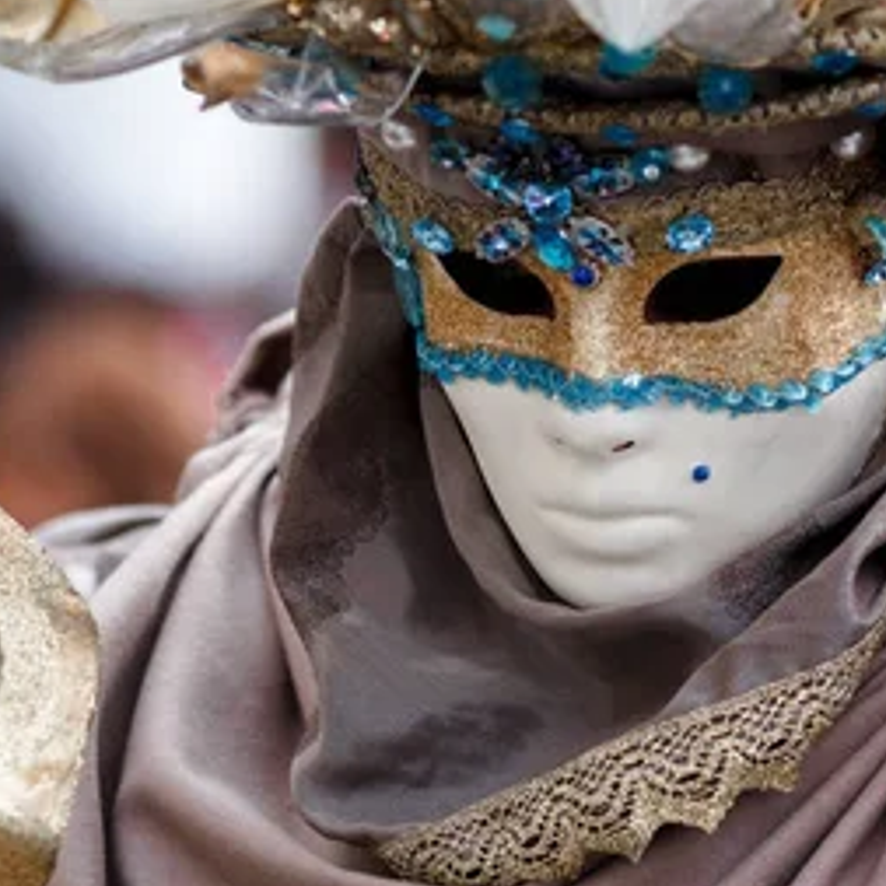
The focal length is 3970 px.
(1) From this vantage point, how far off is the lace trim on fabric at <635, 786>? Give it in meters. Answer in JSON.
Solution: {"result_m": 1.39}
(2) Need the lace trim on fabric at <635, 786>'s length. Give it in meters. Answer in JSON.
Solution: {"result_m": 0.18}
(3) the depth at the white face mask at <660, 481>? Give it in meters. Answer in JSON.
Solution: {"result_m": 1.39}
